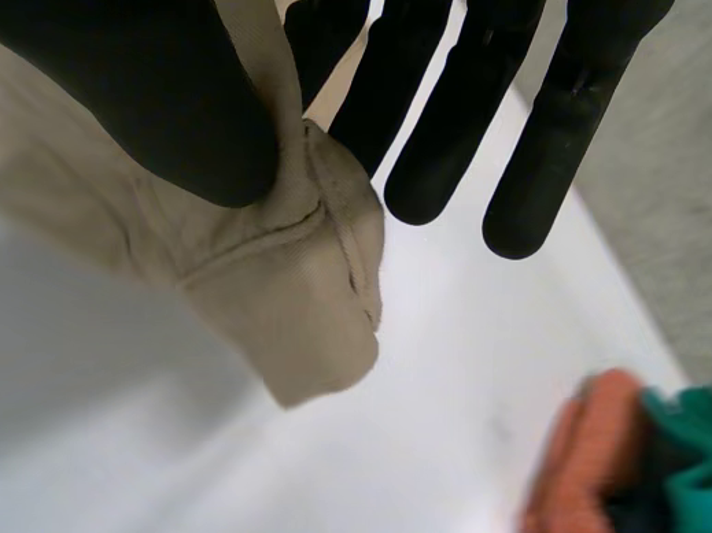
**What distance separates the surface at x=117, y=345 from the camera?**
About 21.3 cm.

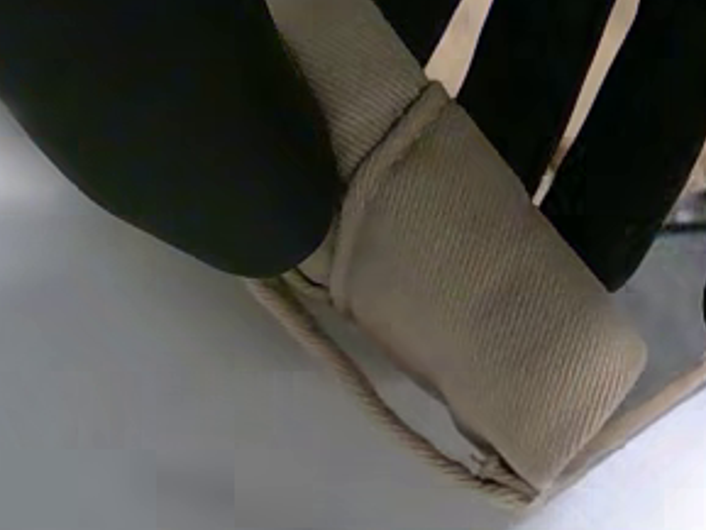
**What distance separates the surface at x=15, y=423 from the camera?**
About 13.2 cm.

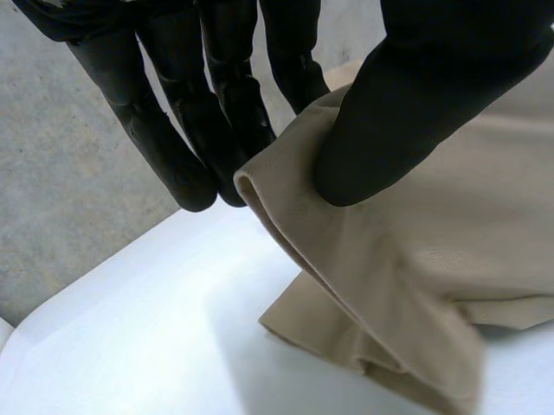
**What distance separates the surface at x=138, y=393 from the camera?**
About 30.9 cm.

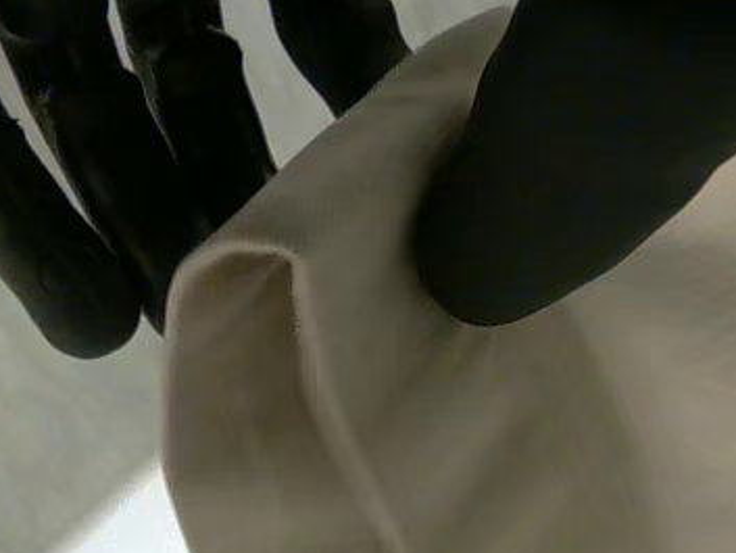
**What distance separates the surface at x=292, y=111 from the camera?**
About 77.5 cm.

